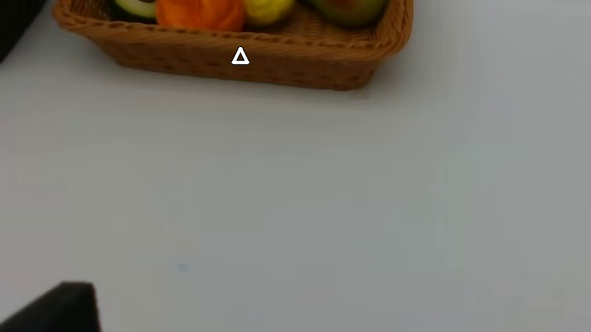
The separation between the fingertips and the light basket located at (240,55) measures 15.6 inches.
